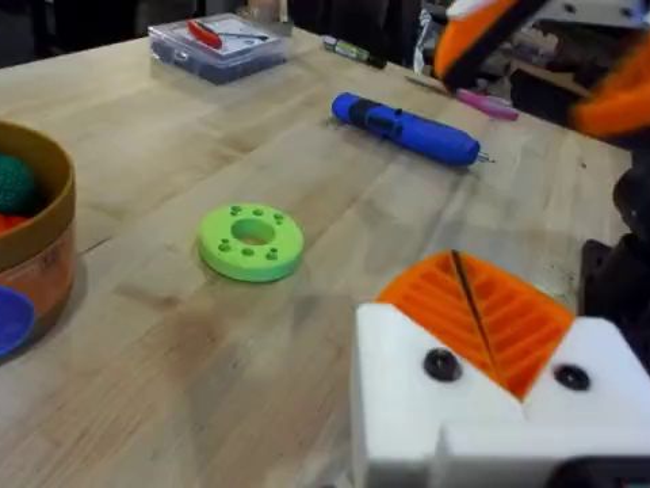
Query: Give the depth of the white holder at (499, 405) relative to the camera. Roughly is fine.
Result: Somewhere near 10 centimetres.
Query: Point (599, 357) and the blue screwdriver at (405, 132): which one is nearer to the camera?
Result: Closer: point (599, 357)
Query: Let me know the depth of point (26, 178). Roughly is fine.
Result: It's 32 centimetres away.
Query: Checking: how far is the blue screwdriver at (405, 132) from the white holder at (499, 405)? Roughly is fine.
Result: I'd say 58 centimetres.
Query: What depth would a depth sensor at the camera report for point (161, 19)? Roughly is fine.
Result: Maybe 241 centimetres.
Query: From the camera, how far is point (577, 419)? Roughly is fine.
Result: Its depth is about 10 centimetres.
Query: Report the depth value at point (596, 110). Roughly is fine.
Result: 23 centimetres, roughly.
